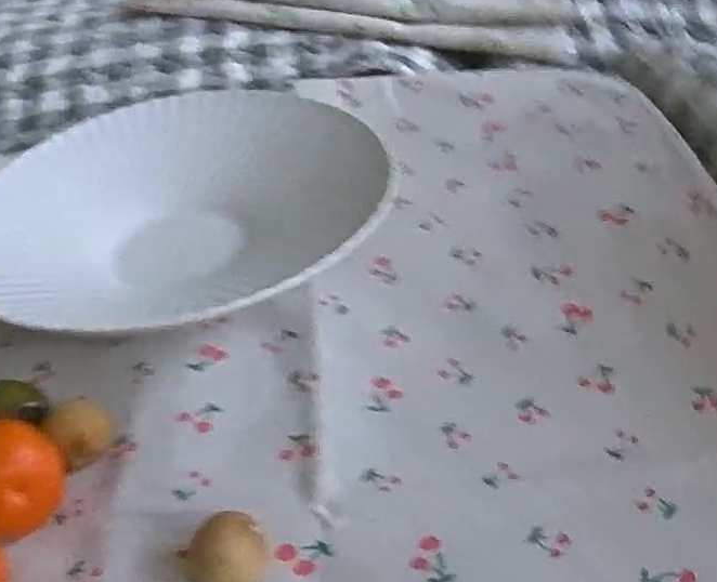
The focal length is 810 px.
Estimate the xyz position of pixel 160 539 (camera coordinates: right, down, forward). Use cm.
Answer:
(-6.6, 8.3, 25.5)

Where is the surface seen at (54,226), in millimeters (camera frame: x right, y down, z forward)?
(-157, -37, 401)

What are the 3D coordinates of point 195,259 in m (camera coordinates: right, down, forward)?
(-0.081, -0.017, 0.399)

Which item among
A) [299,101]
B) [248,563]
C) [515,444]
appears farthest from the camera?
[299,101]

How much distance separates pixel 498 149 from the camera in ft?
1.499

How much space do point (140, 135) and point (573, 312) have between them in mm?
258

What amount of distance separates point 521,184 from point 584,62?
0.538 ft

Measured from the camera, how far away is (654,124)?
0.439 meters

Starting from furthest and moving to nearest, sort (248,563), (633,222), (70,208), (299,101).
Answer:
(299,101) > (70,208) > (633,222) > (248,563)

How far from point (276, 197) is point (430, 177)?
0.291 feet

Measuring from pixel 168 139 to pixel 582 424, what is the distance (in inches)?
11.08

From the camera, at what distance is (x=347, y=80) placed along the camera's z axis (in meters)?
0.514

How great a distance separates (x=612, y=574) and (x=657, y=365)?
0.102 m

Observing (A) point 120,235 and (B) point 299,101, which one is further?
(B) point 299,101

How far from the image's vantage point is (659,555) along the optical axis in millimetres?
234

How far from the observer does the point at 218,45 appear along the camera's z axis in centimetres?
53.8

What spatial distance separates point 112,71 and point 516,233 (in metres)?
0.306

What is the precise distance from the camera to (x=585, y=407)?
0.294 meters

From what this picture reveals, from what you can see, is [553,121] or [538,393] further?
[553,121]

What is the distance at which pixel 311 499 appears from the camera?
269 millimetres

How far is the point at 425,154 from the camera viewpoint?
0.463m

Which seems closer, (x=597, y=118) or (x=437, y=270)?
(x=437, y=270)

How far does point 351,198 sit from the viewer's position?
386mm
